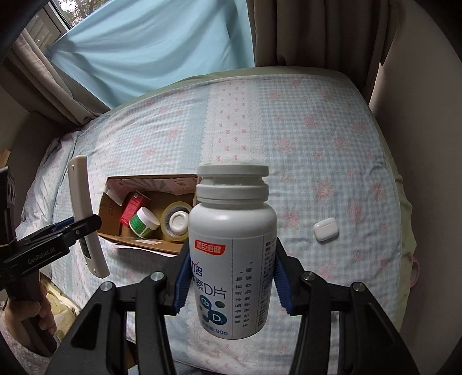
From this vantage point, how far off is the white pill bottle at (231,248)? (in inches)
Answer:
3.2 in.
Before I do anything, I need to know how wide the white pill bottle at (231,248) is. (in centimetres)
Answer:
4.7 cm.
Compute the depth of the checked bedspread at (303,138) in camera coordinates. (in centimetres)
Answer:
44.1 cm.
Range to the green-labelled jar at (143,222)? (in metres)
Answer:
0.363 m.
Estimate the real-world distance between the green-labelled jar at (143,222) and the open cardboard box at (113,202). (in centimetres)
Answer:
14.6 cm.
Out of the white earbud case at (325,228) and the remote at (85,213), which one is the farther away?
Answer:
The white earbud case.
